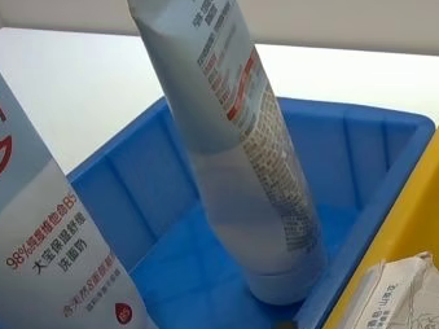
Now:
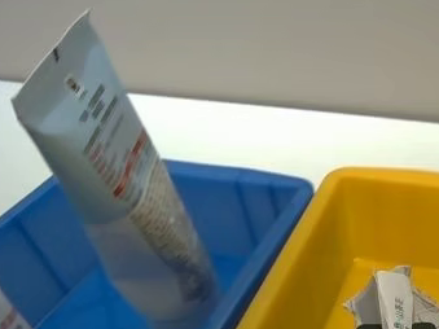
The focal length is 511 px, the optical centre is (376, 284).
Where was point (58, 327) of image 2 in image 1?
[149, 277]
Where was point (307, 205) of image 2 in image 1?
[429, 141]
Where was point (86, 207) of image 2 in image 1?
[194, 133]
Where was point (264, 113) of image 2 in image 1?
[354, 56]
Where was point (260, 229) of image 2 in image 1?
[366, 175]
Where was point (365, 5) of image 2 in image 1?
out of view
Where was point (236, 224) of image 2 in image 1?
[338, 169]
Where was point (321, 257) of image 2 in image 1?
out of view
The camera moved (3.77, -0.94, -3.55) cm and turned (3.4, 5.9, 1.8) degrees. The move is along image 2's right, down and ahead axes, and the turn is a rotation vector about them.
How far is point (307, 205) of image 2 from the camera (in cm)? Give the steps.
Same point in image 1: (429, 141)
Lens distortion: small
Corrected for the turn = (429, 141) rotated by (-3.4, -5.9, -1.8) degrees = (372, 173)
Shift in x = 372 − 307 = 65 px
Pixels from centre = 372 − 376 = -4 px
Depth = (focal length × move right − pixels from centre × move ahead) ÷ shift = (511 × 3.77 − (-4) × (-3.55)) ÷ 65 = (1926.47 − 14.2) ÷ 65 = 1912.27 ÷ 65 = 29.4 cm
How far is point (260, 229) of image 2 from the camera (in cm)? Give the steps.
Same point in image 1: (366, 175)
Lens distortion: small
Corrected for the turn = (366, 175) rotated by (-3.4, -5.9, -1.8) degrees = (311, 207)
Shift in x = 311 − 260 = 51 px
Pixels from centre = 311 − 376 = -65 px
Depth = (focal length × move right − pixels from centre × move ahead) ÷ shift = (511 × 3.77 − (-65) × (-3.55)) ÷ 51 = (1926.47 − 230.75) ÷ 51 = 1695.72 ÷ 51 = 33.2 cm
